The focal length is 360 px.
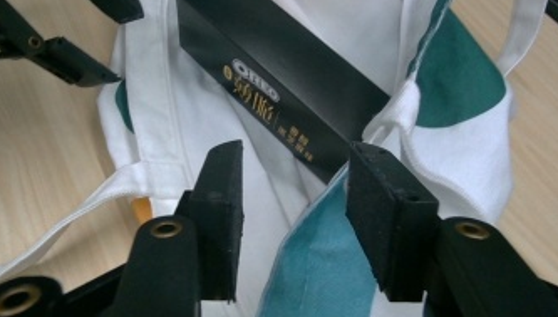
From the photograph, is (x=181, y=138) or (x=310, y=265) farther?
(x=181, y=138)

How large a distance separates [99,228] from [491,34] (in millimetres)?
397

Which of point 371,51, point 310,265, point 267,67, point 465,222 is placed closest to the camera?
point 465,222

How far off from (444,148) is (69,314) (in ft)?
0.648

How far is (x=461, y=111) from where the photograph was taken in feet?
0.686

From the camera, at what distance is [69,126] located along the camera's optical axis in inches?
9.39

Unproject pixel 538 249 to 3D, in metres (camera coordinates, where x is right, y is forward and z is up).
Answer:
(0.184, 0.267, -0.064)

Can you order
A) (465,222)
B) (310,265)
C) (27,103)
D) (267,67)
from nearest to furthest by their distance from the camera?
(465,222)
(310,265)
(267,67)
(27,103)

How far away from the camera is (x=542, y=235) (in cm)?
27.3

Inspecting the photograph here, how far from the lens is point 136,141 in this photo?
22.7 centimetres

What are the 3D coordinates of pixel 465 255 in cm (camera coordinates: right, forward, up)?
(3.2, 6.4, -1.7)

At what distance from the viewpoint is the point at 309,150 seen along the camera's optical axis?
0.777 feet

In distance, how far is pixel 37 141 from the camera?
0.753 ft

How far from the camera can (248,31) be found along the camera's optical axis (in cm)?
22.7

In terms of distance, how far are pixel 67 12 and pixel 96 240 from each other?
191 mm

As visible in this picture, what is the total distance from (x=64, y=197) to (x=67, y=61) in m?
0.088

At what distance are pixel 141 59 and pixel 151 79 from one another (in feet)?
0.051

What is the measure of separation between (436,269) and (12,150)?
0.829 ft

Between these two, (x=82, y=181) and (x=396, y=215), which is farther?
(x=82, y=181)

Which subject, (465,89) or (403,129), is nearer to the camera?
(403,129)

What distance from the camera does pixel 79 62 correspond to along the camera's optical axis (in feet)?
0.584

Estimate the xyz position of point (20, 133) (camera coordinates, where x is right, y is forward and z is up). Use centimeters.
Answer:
(-17.0, 23.0, 1.7)

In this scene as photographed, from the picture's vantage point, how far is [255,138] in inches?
9.89
